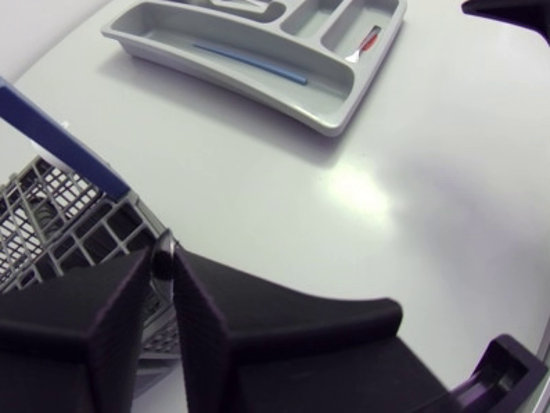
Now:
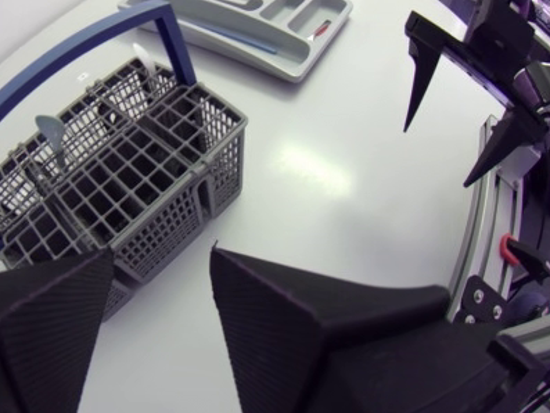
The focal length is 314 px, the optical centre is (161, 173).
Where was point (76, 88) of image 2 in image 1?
hidden
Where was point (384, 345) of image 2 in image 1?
on the gripper
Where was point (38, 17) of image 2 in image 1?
[31, 50]
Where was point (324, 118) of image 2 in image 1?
[377, 191]
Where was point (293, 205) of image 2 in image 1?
hidden
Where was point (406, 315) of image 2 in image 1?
on the gripper
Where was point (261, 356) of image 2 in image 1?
on the gripper
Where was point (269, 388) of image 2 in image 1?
on the gripper
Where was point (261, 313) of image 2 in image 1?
on the gripper
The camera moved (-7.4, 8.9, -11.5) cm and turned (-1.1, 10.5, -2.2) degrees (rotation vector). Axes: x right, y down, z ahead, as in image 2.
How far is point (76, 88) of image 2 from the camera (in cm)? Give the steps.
Same point in image 1: hidden, so can't triangulate
Depth ≈ 49.8 cm
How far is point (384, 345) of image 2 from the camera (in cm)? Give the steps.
Same point in image 1: it moves with the camera, so can't triangulate
Depth ≈ 3.7 cm
